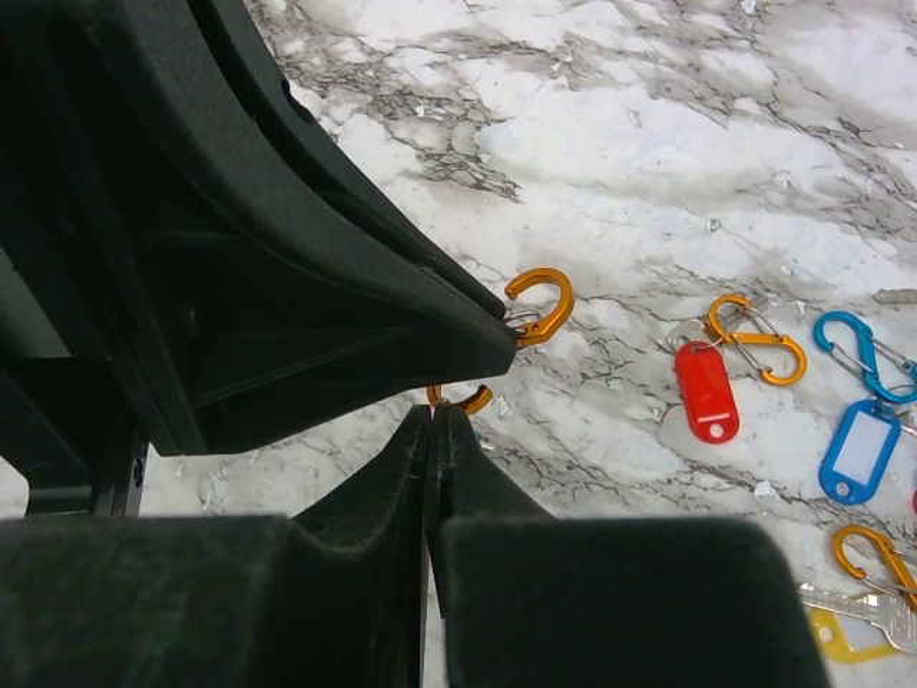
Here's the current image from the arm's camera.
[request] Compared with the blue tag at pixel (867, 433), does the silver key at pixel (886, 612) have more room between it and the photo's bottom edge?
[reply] no
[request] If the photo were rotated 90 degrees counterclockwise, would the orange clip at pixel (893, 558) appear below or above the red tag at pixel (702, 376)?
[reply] above
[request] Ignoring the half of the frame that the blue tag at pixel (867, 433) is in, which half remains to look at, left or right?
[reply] left
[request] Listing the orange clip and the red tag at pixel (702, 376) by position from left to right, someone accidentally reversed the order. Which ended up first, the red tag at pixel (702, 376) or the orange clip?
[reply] the orange clip
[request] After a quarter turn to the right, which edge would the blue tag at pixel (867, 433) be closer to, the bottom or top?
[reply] bottom
